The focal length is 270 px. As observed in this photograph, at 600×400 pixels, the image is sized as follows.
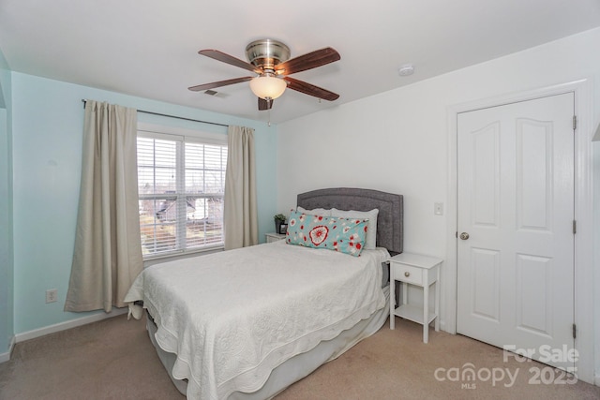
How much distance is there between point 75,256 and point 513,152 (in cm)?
415

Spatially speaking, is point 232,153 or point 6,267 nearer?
point 6,267

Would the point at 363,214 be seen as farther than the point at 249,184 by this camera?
No

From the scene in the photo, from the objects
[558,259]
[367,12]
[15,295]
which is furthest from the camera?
[15,295]

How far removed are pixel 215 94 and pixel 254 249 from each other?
178 cm

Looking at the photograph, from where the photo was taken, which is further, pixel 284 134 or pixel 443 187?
pixel 284 134

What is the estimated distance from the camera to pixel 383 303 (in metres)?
2.57

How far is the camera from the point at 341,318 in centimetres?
206

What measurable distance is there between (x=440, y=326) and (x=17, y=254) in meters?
4.01

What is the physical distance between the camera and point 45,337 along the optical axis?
2.52m

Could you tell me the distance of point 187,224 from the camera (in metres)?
3.54

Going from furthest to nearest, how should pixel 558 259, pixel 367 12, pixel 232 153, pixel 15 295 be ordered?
1. pixel 232 153
2. pixel 15 295
3. pixel 558 259
4. pixel 367 12

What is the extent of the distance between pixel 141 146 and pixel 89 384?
7.68ft

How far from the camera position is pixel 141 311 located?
7.86 feet

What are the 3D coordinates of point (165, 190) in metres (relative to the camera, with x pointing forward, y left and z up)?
(3.35, 1.68, 0.12)

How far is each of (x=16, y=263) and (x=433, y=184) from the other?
3.99 metres

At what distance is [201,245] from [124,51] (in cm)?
237

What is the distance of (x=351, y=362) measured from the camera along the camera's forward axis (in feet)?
6.87

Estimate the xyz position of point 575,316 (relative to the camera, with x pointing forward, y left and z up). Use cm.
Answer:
(192, -198, -83)

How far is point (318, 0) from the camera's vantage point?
1540mm

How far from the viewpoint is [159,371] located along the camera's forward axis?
203 centimetres

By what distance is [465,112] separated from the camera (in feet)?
7.97

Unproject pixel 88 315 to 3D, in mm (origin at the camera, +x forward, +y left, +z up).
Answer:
(2803, 2215, -1208)
